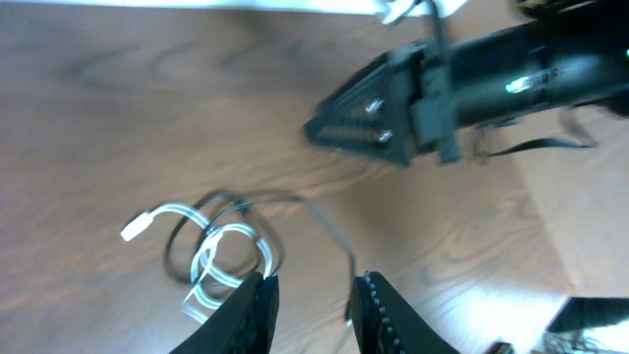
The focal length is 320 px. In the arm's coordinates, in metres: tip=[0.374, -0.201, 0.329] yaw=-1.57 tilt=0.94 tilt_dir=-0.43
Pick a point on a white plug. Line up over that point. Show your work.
White plug: at (139, 225)
Spot straight below the gripper: (170, 297)
Error right in the picture ≈ -0.047 m
Error up in the picture ≈ 0.079 m
Picture right, in the arm's axes = (cos(yaw), sin(yaw)) = (cos(-1.57), sin(-1.57)) = (0.001, -1.000)
Picture up, in the arm's axes = (-sin(yaw), cos(yaw)) = (1.000, 0.001)
Move = error right × picture right + error up × picture up = -0.047 × (0.001, -1.000) + 0.079 × (1.000, 0.001) = (0.079, 0.047) m
New position = tip + move = (0.374, -0.201) + (0.079, 0.047) = (0.453, -0.154) m
Length of the move = √(0.079² + 0.047²) = 0.092 m
Lined up to begin with (within 0.02 m)? 0.092 ≥ 0.02, so no
